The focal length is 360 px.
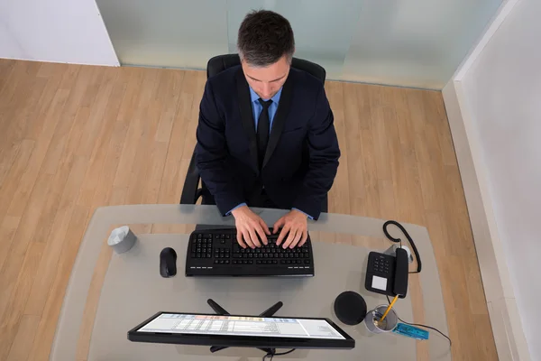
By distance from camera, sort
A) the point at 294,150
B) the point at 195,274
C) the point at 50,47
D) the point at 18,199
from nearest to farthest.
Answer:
the point at 195,274 < the point at 294,150 < the point at 18,199 < the point at 50,47

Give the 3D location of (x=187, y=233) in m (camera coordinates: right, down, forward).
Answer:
(-0.31, 0.20, 1.38)

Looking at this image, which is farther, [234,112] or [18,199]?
[18,199]

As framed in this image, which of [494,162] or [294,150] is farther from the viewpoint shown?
[494,162]

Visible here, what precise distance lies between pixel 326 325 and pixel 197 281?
0.49 meters

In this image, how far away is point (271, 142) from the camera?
4.64 feet

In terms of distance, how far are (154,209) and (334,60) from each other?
194 cm

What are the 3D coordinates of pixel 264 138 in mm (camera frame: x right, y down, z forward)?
(-23, -166, 1434)

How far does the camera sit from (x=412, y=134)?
8.90 ft

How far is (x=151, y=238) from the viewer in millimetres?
1365

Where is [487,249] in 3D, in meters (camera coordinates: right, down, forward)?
(1.33, 0.42, 2.22)

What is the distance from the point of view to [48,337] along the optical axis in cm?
192

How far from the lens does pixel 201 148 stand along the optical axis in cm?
147

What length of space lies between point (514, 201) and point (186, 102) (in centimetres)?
226

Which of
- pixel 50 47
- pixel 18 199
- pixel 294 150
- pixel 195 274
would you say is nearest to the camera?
pixel 195 274

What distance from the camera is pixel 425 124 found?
2.76 meters

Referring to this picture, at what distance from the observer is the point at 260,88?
1.21 meters

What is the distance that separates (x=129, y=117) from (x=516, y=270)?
8.75 ft

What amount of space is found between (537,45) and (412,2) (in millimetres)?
796

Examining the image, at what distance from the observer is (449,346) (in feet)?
4.11

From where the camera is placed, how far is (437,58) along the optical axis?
9.01 feet

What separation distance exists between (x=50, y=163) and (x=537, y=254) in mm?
2961

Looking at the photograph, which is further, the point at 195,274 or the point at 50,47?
the point at 50,47
